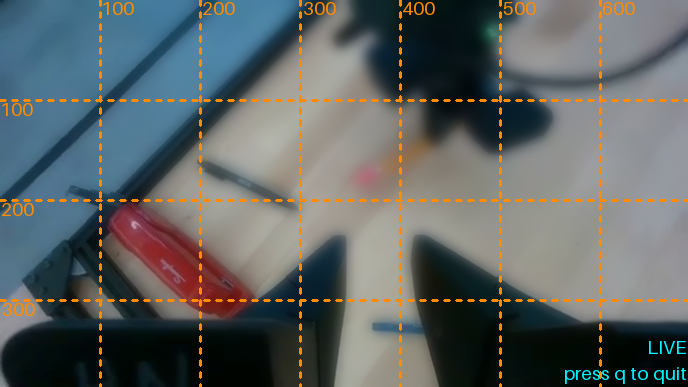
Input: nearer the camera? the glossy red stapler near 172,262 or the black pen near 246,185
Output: the glossy red stapler
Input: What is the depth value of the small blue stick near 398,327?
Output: roughly 34.2 cm
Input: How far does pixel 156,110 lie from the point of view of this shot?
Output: roughly 161.4 cm
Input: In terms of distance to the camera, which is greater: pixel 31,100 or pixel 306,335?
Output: pixel 31,100
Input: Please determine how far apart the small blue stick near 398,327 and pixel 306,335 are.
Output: roughly 31.0 cm
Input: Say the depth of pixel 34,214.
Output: roughly 153.5 cm
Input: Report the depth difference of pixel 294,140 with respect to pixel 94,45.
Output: roughly -139.1 cm
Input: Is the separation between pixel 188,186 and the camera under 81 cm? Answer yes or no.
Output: yes
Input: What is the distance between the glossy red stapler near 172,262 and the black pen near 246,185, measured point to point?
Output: roughly 11.9 cm
